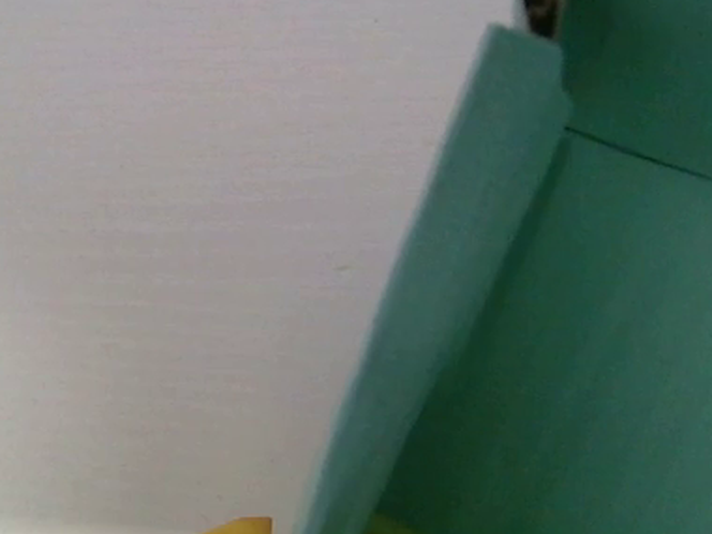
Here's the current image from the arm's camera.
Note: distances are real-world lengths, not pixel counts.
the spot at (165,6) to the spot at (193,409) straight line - 2.6 inches
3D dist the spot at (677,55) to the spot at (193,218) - 2.9 inches
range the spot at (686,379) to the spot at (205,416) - 2.8 inches
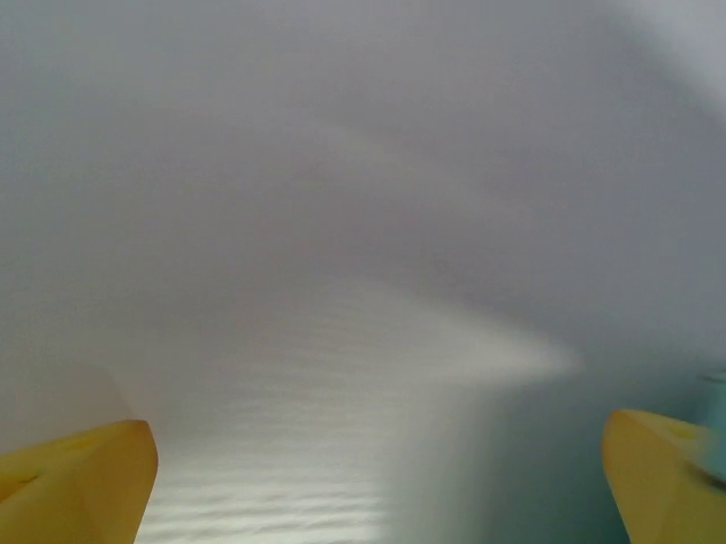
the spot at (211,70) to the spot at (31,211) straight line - 2.0 inches
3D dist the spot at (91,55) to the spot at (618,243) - 7.9 inches
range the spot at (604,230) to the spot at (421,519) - 5.4 inches
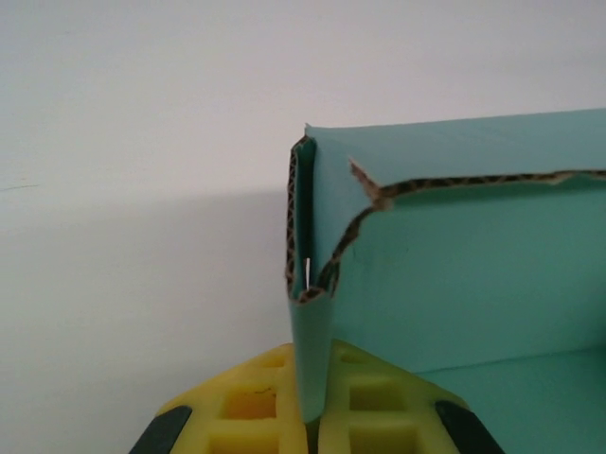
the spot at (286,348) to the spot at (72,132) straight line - 8.0 inches
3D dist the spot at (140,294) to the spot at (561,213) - 6.4 inches
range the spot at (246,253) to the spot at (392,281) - 2.9 inches
